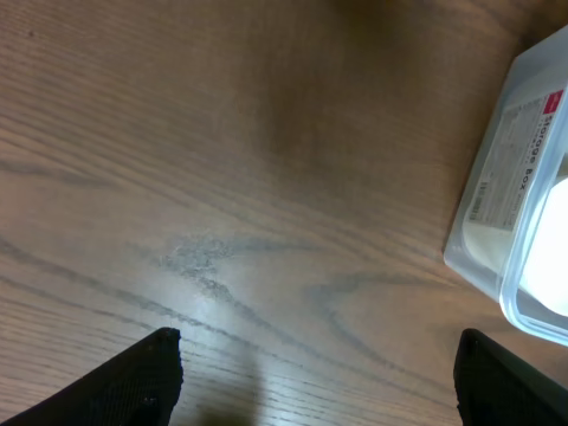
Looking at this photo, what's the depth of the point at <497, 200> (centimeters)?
~21.1 cm.
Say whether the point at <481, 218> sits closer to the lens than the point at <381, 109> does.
Yep.
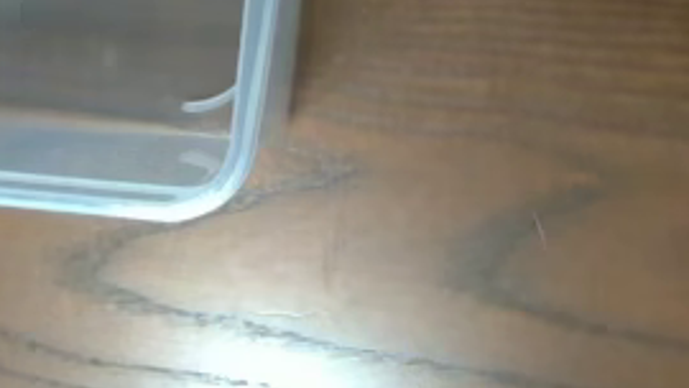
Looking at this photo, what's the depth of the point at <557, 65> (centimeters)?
~27.1 cm.
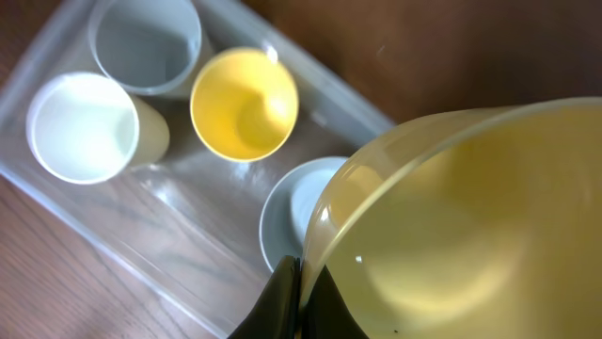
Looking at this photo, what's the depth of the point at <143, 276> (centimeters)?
~30.6 cm.
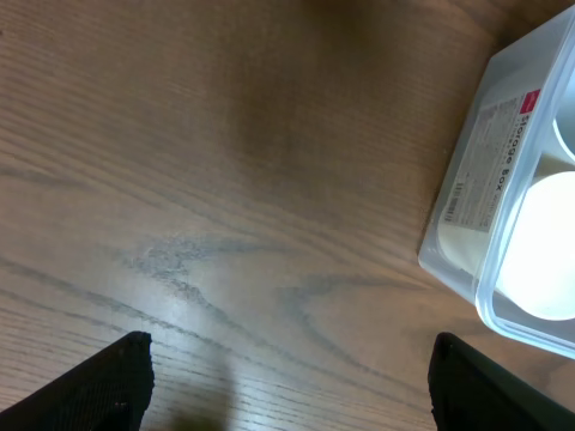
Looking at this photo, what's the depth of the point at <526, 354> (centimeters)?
~30.1 cm.
